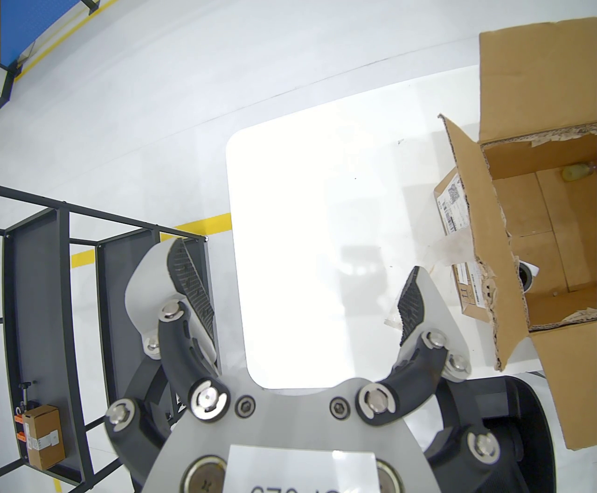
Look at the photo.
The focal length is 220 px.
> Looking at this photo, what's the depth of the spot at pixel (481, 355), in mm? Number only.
365
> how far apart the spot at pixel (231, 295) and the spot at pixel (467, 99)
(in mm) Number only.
1134
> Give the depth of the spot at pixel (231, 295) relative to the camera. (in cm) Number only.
116.9
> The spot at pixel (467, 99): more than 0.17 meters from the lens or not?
yep
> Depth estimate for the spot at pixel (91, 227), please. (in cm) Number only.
151.9
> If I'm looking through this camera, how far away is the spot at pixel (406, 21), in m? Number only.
1.094
